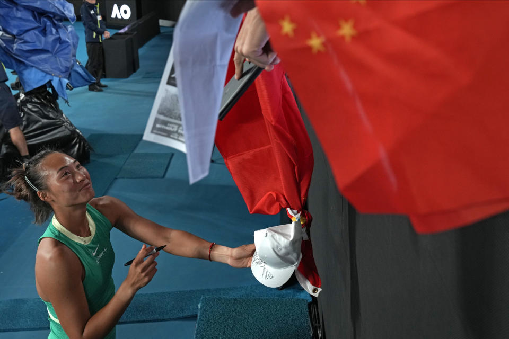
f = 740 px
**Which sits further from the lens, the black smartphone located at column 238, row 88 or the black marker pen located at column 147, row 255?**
black marker pen

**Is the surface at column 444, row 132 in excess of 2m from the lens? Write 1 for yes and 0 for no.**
0

